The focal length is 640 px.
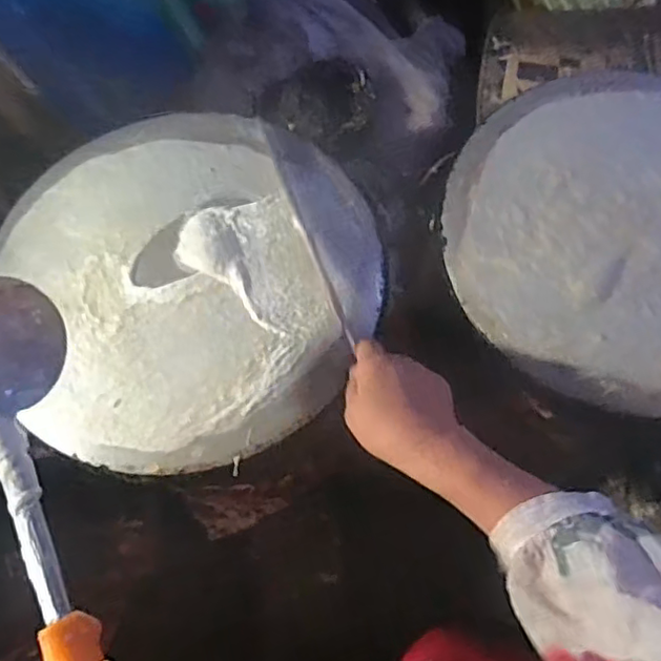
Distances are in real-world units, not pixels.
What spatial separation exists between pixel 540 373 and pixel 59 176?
1.700 ft

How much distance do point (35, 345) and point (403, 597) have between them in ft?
3.565

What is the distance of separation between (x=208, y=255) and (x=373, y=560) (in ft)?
3.099

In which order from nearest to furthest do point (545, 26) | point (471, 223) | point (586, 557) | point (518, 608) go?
point (586, 557)
point (518, 608)
point (471, 223)
point (545, 26)

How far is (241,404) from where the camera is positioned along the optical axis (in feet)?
1.879

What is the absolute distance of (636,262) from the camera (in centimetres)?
57.4

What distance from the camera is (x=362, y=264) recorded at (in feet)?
2.021

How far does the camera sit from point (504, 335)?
22.72 inches

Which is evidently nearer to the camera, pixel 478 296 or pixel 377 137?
pixel 478 296

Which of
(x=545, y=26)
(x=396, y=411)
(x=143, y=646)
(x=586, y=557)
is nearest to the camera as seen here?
(x=586, y=557)

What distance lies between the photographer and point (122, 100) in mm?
859

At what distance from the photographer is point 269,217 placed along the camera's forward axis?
2.081ft

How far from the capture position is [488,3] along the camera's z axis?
1083 mm

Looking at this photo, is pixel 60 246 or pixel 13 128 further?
pixel 13 128

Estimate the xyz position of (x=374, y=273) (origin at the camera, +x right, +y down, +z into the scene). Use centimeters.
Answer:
(4.6, -5.2, 61.5)

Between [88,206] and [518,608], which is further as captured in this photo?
[88,206]

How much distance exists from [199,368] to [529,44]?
0.610 metres

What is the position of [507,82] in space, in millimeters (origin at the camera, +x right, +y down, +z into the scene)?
(236, -322, 832)

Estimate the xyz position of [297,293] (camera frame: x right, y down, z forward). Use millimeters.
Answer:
(-27, -32, 603)

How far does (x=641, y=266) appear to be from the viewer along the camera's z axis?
57.3cm

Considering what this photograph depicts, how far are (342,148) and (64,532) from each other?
611mm

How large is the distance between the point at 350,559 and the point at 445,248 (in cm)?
91.6

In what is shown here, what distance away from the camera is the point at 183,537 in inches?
48.01
